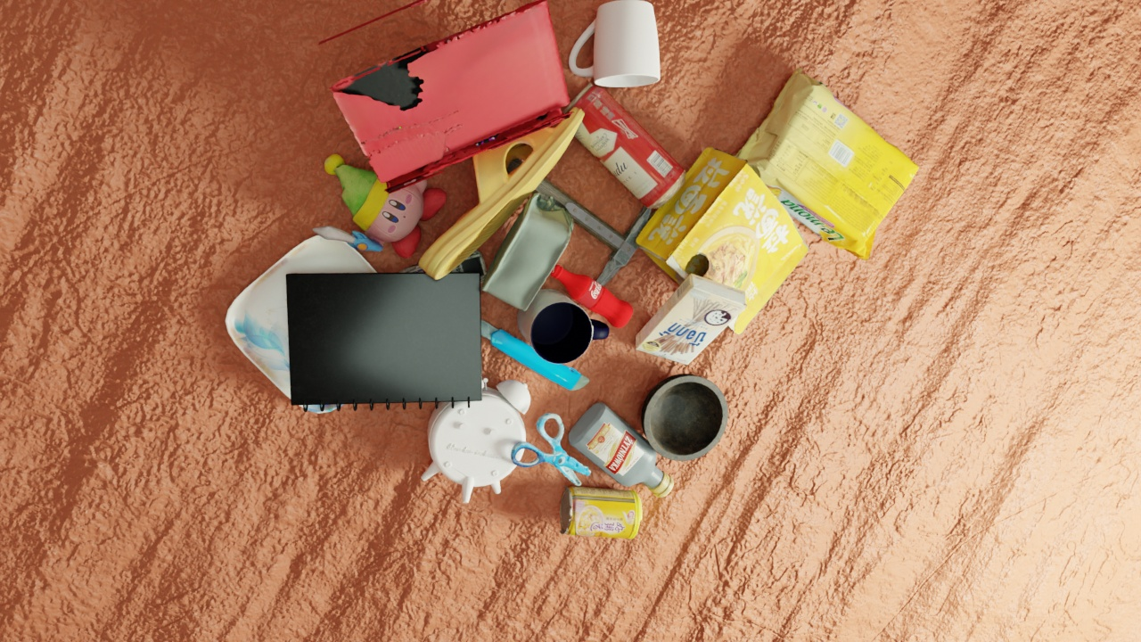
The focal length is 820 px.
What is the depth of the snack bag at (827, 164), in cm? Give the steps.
Edges: (762, 121), (888, 214)
Actual size ≈ 21.0 cm
Size in pixels = √((888 − 762)² + (214 − 121)²) = 157 px
Distance from the camera = focal length × actual size / size in pixels = 820 × 21.0 / 157 = 109.7 cm
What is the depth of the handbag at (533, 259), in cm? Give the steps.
Edges: (558, 203), (502, 301)
Actual size ≈ 13.7 cm
Size in pixels = √((558 − 502)² + (301 − 203)²) = 113 px
Distance from the camera = focal length × actual size / size in pixels = 820 × 13.7 / 113 = 99.4 cm
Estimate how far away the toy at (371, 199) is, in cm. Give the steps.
Edges: (324, 166), (445, 202)
Actual size ≈ 15.2 cm
Size in pixels = √((445 − 324)² + (202 − 166)²) = 126 px
Distance from the camera = focal length × actual size / size in pixels = 820 × 15.2 / 126 = 98.9 cm
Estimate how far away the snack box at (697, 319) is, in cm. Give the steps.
Edges: (636, 349), (743, 293)
Actual size ≈ 15.9 cm
Size in pixels = √((743 − 636)² + (349 − 293)²) = 121 px
Distance from the camera = focal length × actual size / size in pixels = 820 × 15.9 / 121 = 107.8 cm
